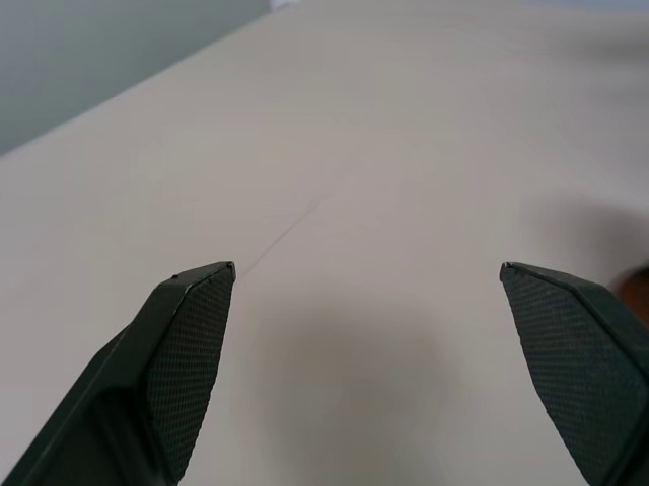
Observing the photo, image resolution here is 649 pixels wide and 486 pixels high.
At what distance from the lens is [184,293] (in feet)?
0.241

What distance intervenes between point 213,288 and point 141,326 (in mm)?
23

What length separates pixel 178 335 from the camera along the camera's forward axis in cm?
6.8

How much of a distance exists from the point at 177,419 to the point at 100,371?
1.6 centimetres

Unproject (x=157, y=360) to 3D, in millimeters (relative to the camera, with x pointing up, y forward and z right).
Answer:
(-18, 62, -26)

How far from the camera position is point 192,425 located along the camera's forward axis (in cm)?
7.3

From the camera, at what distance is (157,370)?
2.43 inches

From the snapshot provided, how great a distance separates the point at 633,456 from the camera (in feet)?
0.203

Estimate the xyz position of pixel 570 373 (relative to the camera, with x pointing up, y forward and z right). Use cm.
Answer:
(-2.4, 7.4, 4.6)

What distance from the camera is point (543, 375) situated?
84 millimetres

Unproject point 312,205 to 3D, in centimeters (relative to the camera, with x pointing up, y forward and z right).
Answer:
(4.0, 39.3, -1.1)

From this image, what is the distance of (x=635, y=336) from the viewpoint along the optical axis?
2.50 inches

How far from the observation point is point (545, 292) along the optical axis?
0.083m

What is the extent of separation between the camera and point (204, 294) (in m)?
0.081
